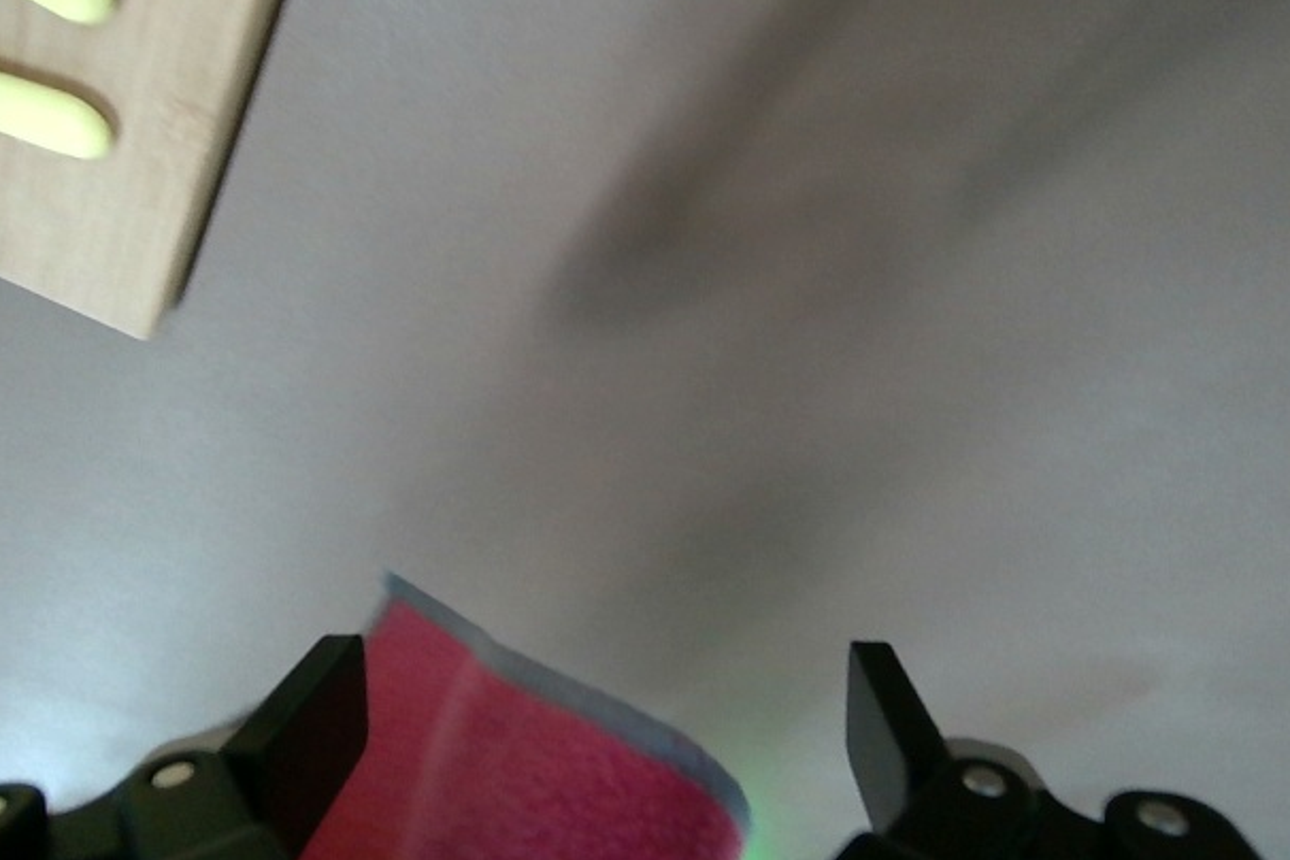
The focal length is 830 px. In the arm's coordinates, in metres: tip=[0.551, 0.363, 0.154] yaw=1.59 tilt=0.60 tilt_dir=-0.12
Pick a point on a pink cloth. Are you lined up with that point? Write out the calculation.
Pink cloth: at (499, 763)
Where the gripper would land, going straight down: (669, 238)
Error right in the picture ~ -0.026 m
Error up in the picture ~ -0.033 m
Picture right, in the arm's axes = (cos(yaw), sin(yaw)) = (cos(1.59), sin(1.59)) = (-0.019, 1.000)
Picture up, in the arm's axes = (-sin(yaw), cos(yaw)) = (-1.000, -0.019)
Move = error right * picture right + error up * picture up = -0.026 * (-0.019, 1.000) + (-0.033) * (-1.000, -0.019) = (0.033, -0.025) m
New position = tip + move = (0.551, 0.363) + (0.033, -0.025) = (0.584, 0.338) m
Length of the move = sqrt(0.033**2 + (-0.025)**2) = 0.041 m
Lined up (within 0.02 m)? 0.041 >= 0.02, so no
